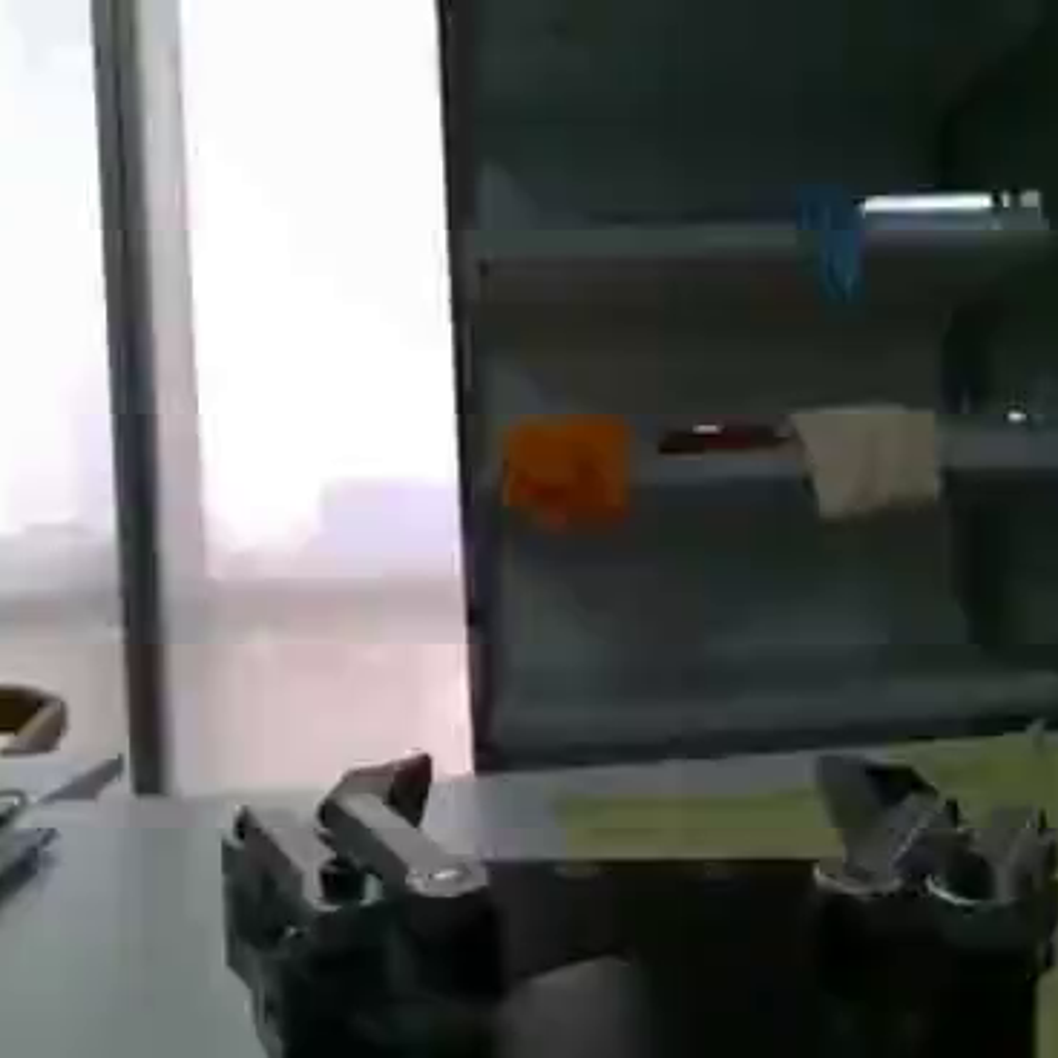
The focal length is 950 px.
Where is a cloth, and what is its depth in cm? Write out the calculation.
Position in the image: (869, 447)
Edges: (810, 466), (936, 453)
Apparent span = √((936 − 810)² + (466 − 453)²) = 127 px
Actual span ≈ 19.0 cm
Depth = focal length × actual span ÷ apparent span = 950 × 19.0 ÷ 127 = 142.1 cm
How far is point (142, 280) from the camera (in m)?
1.897
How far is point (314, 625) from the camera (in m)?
1.890
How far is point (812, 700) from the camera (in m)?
1.371
